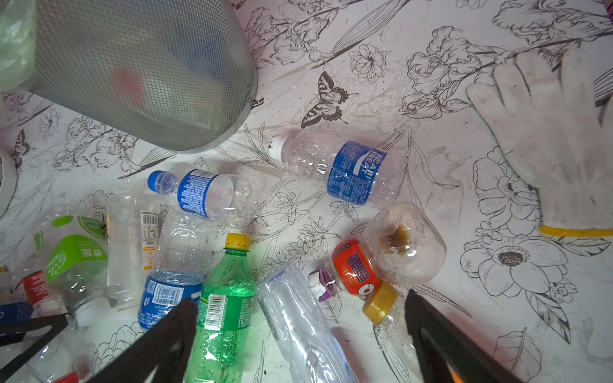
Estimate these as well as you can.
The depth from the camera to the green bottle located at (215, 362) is 21.8 cm.
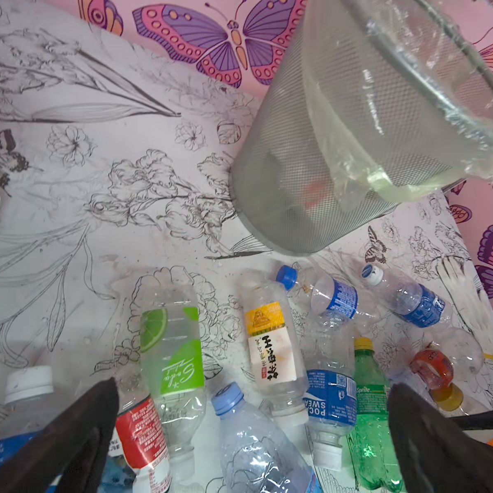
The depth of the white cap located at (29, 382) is 21.7 cm.
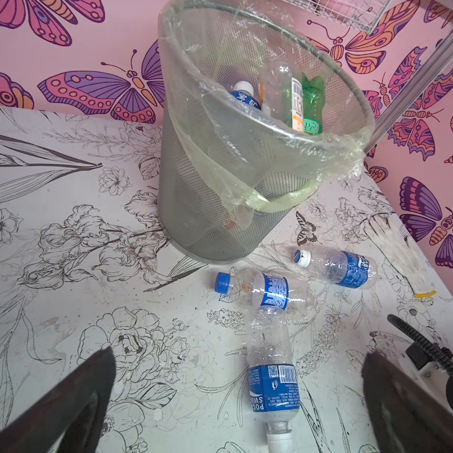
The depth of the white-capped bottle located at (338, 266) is 48.8 cm.
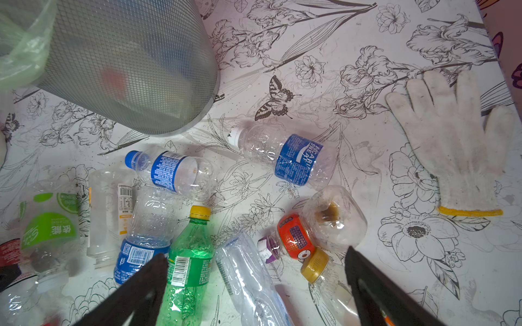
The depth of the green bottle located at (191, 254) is 24.3 cm.
